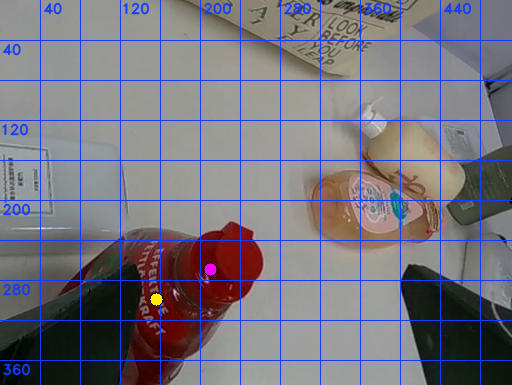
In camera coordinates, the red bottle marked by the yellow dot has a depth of 0.184 metres.
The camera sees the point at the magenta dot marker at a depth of 0.168 metres.
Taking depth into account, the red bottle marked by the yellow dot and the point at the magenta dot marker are 0.032 metres apart.
